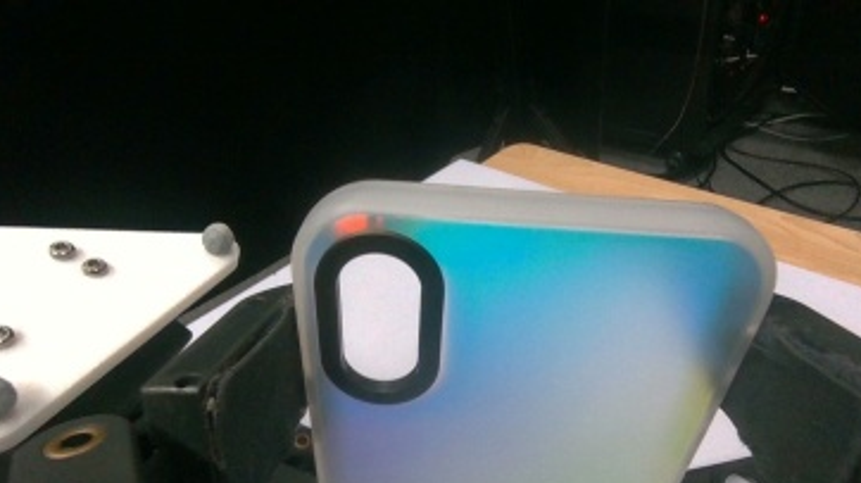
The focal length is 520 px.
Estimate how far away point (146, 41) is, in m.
0.835
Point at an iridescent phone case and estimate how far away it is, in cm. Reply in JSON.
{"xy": [503, 453], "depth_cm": 8.8}
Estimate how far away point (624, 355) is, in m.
0.078
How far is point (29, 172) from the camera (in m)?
0.789
